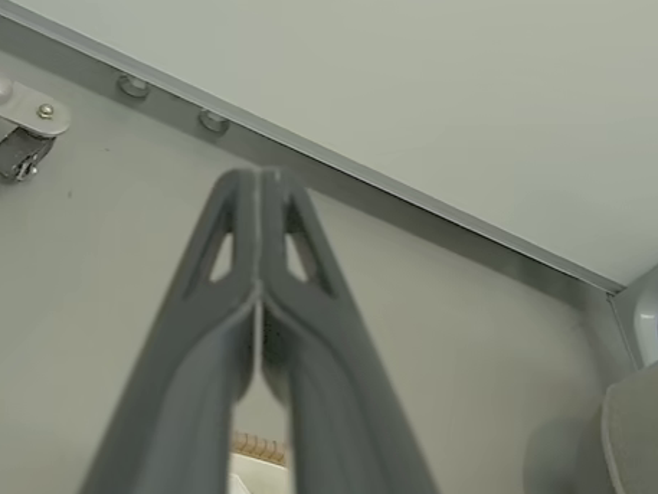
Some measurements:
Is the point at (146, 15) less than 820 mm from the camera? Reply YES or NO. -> YES
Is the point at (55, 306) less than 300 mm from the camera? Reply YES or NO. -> NO
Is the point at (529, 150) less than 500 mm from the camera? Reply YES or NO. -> NO
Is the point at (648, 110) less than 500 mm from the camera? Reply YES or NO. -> NO
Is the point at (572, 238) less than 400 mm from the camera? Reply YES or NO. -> NO
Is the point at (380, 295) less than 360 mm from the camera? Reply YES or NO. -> NO
